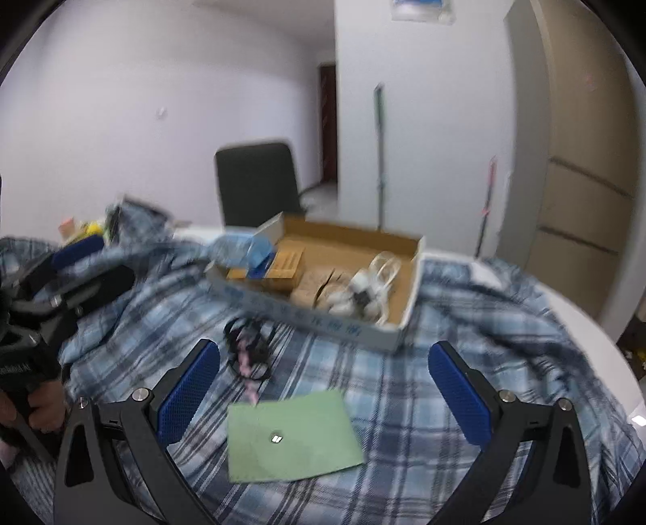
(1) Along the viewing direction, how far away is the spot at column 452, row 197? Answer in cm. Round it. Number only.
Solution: 114
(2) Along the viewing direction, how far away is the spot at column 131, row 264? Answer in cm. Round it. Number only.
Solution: 29
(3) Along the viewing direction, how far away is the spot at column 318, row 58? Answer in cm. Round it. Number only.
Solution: 301
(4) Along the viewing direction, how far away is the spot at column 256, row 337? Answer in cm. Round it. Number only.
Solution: 22
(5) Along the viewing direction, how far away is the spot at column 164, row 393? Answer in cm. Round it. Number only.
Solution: 6
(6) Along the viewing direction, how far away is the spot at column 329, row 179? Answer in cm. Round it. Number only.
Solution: 406
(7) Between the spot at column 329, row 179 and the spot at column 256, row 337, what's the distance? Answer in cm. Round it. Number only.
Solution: 416
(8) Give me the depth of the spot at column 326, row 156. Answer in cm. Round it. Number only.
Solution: 386
